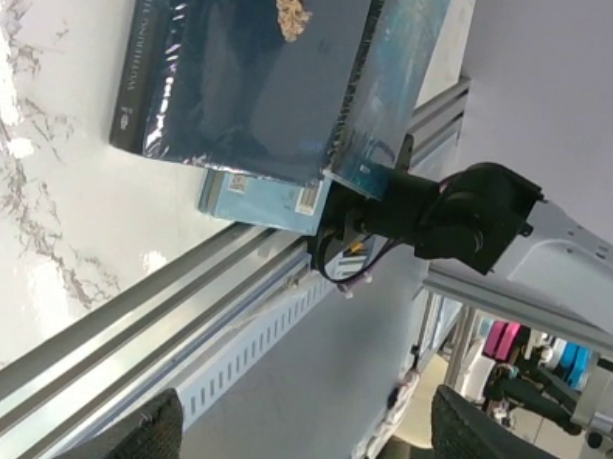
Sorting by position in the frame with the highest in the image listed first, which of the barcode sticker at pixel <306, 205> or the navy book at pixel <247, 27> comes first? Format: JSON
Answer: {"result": "the navy book"}
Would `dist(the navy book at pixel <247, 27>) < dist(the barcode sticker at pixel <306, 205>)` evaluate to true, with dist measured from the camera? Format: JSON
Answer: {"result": "yes"}
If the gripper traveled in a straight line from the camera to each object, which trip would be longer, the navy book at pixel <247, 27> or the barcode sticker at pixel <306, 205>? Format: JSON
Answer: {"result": "the barcode sticker"}
